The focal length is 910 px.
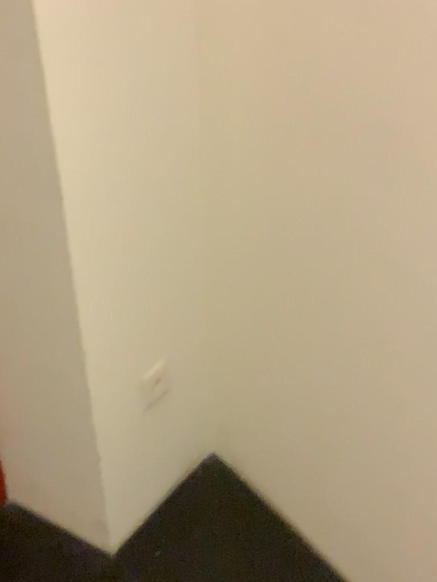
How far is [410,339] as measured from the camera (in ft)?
4.75

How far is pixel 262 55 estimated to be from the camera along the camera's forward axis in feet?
4.98

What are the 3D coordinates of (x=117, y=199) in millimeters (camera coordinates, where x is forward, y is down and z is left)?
(1607, -162, 178)

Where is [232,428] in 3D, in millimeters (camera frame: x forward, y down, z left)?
(2117, 320, -32)

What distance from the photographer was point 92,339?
1.67m

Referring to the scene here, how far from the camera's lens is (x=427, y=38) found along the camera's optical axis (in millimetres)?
1201

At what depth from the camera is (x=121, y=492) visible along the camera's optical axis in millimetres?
1926

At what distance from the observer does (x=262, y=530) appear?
202 cm

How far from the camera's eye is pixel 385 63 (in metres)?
1.28

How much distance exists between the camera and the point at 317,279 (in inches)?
63.6

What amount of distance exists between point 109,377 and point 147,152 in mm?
441

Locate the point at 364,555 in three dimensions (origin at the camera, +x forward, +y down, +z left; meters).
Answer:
(1.81, 0.52, -0.29)

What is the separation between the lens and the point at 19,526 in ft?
6.65

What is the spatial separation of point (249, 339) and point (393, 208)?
0.62 meters
